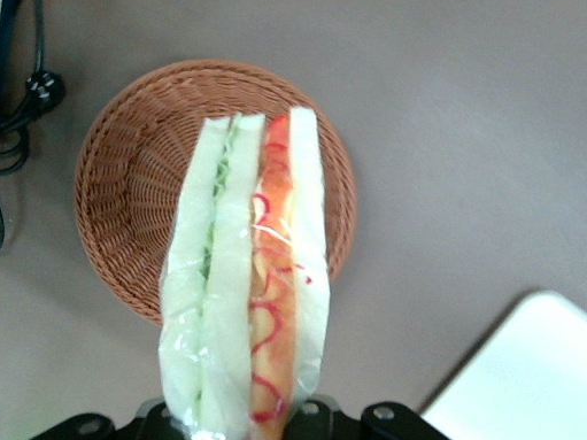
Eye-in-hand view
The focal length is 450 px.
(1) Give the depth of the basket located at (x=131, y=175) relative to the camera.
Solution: 50.0cm
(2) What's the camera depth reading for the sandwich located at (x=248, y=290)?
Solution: 12.4cm
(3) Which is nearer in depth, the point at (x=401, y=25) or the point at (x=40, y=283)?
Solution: the point at (x=401, y=25)
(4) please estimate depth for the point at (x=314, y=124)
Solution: 17.1cm
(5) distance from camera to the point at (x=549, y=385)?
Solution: 53.1cm
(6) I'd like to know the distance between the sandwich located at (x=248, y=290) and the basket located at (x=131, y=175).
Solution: 41.8cm
